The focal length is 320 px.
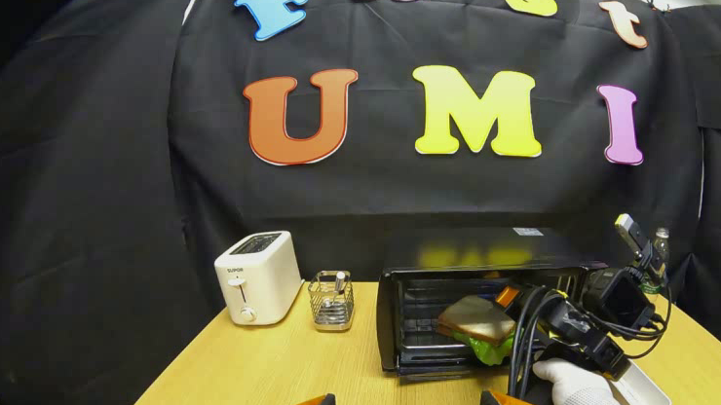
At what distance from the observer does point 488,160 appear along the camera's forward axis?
28.32 inches

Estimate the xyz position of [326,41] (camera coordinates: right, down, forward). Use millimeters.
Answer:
(-108, -498, 731)

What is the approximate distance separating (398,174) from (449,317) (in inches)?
17.28

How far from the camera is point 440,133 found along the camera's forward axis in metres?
0.733

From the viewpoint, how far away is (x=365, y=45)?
72.5 centimetres

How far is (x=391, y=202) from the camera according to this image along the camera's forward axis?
0.748 meters

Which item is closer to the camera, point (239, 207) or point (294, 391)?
point (294, 391)

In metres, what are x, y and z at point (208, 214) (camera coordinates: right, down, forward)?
(-0.426, 0.017, 0.797)

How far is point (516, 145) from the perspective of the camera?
2.351 ft

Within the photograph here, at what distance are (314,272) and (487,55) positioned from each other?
0.799m

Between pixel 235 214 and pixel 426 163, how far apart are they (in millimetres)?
509

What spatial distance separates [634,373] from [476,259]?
1.008 feet

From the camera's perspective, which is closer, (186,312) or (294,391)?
(294,391)

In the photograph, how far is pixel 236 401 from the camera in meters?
0.333

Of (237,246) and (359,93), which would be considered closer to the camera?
(237,246)

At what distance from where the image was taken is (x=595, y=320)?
0.684ft

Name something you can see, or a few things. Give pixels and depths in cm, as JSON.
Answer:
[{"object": "pale wooden table", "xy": [259, 367], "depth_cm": 41.4}]

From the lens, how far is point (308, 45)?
0.736 meters
